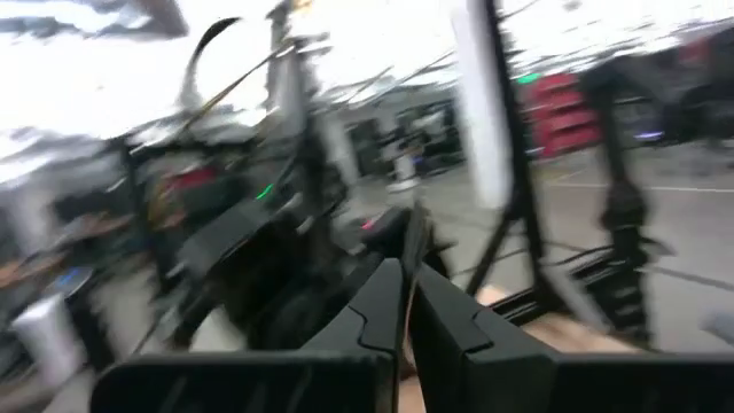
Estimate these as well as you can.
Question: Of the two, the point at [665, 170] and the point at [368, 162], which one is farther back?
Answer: The point at [368, 162].

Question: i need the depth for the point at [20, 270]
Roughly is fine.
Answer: About 3.8 meters.

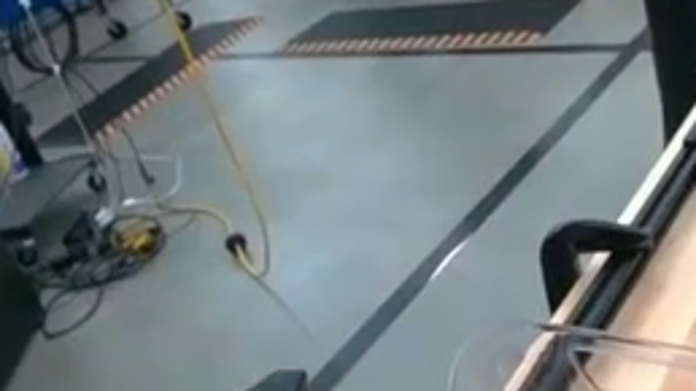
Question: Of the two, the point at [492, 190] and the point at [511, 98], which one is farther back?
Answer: The point at [511, 98].

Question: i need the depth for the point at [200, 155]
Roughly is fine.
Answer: About 3.5 meters.

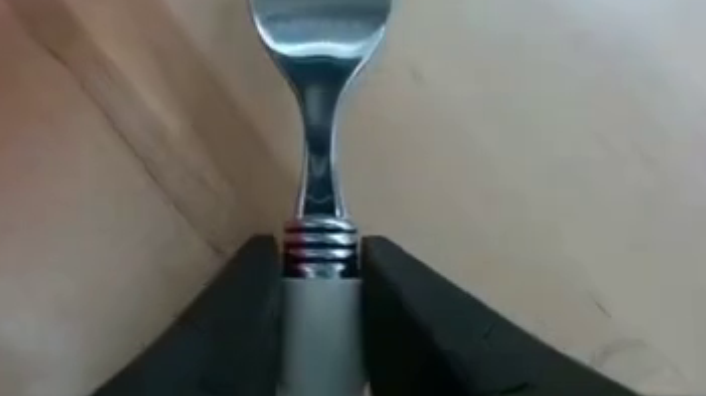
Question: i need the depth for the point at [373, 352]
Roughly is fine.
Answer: About 0.1 meters.

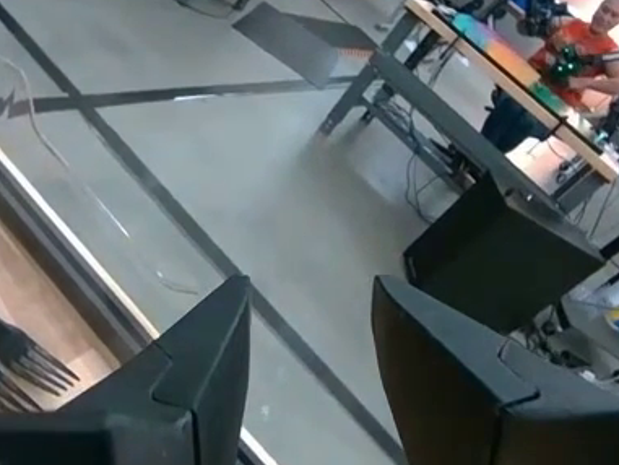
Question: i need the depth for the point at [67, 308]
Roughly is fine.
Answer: About 0.4 meters.

